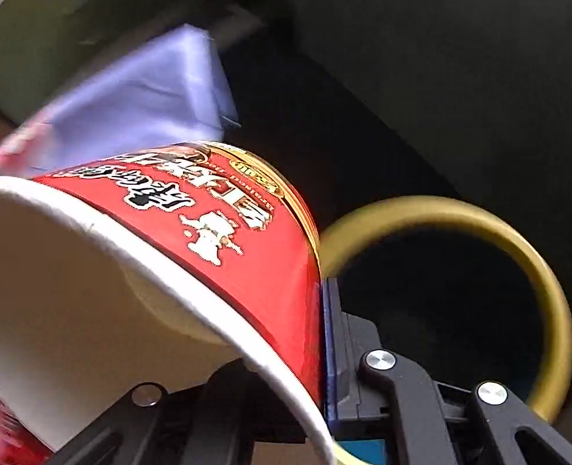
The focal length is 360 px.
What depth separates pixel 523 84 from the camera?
42.2cm

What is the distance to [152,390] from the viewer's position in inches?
2.82

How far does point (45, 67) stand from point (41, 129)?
1482 mm

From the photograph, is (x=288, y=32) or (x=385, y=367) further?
(x=288, y=32)

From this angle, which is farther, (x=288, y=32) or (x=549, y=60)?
(x=288, y=32)

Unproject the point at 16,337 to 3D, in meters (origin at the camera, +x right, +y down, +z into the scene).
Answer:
(-0.110, 0.044, 0.110)

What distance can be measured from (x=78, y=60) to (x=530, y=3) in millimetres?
1797

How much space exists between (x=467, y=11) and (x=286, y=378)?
581 millimetres

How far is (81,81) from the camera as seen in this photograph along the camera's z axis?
148.0cm

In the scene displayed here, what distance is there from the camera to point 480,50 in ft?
1.497

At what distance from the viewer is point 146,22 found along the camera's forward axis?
1436mm

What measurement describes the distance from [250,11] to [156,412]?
1605 millimetres

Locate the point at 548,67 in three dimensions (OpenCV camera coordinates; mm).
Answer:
(358, -221, 353)

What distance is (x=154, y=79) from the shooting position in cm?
30.0

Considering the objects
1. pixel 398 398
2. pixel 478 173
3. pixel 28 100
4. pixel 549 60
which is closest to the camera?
pixel 398 398

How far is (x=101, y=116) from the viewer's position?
1.015 ft

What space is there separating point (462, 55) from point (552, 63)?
0.190m

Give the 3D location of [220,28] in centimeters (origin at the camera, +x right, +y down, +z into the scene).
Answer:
(-30.2, -88.6, 137.0)

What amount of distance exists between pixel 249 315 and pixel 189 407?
29mm

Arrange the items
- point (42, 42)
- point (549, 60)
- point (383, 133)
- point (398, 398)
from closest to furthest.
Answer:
point (398, 398) < point (549, 60) < point (383, 133) < point (42, 42)

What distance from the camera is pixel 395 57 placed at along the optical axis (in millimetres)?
702

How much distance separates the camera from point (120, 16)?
1.334 meters

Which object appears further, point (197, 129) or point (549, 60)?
point (549, 60)
